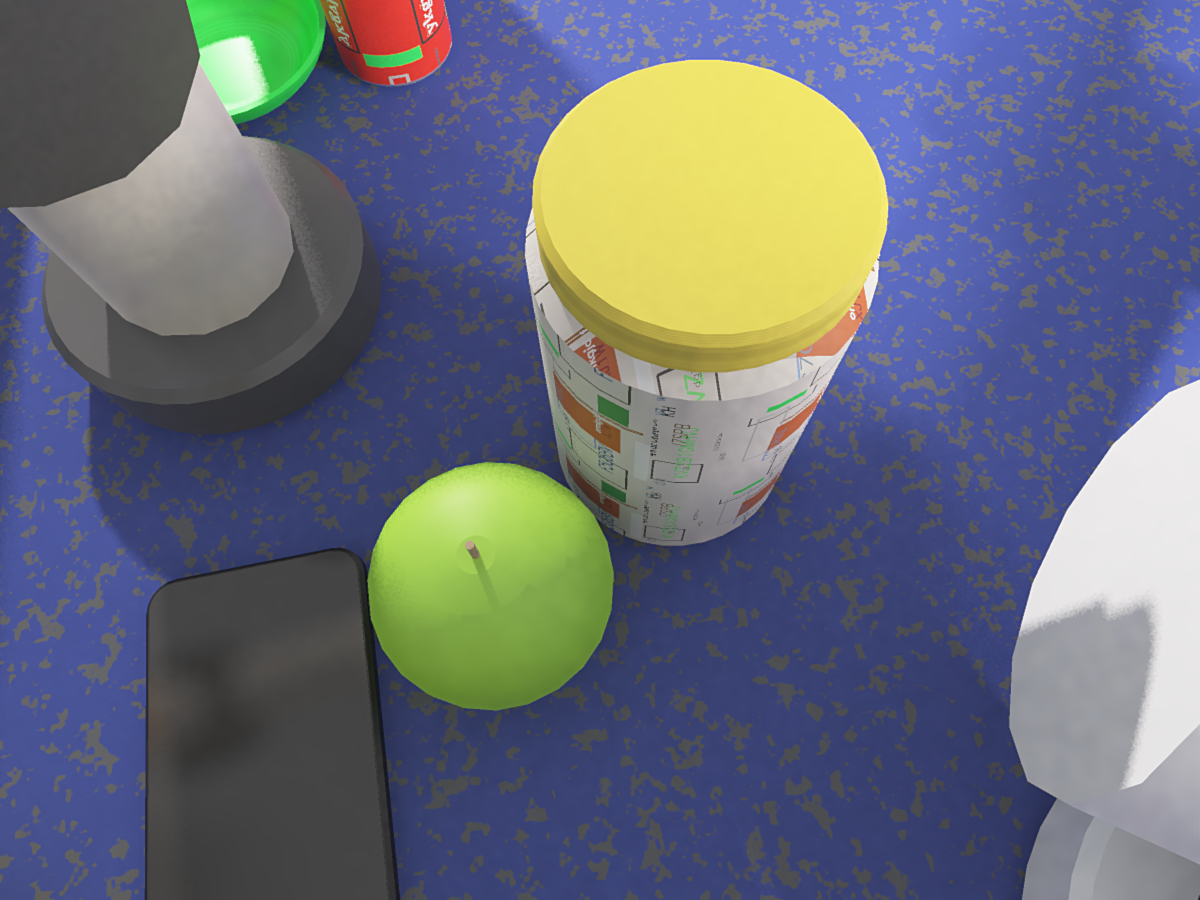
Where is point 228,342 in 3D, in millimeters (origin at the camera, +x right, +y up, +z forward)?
(-134, 39, 295)

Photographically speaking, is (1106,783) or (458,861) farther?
(458,861)

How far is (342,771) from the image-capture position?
265mm

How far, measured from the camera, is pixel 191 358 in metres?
0.293

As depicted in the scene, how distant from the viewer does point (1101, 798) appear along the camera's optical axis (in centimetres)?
17.0

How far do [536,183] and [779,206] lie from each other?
0.176 feet

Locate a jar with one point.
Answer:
(696, 287)

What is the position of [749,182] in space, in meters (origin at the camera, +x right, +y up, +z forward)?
(0.033, 0.059, 0.180)

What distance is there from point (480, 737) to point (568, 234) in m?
0.178

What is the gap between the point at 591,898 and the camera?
257 mm

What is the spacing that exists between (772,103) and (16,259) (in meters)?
0.334

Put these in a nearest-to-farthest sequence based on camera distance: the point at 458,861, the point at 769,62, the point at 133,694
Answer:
the point at 458,861 < the point at 133,694 < the point at 769,62

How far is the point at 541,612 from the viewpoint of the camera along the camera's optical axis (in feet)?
0.745

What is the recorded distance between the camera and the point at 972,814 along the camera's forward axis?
0.265 meters

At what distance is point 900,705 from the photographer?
0.910 ft

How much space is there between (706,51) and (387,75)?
15.0cm

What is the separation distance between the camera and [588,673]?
283mm

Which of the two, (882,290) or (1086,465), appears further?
(882,290)
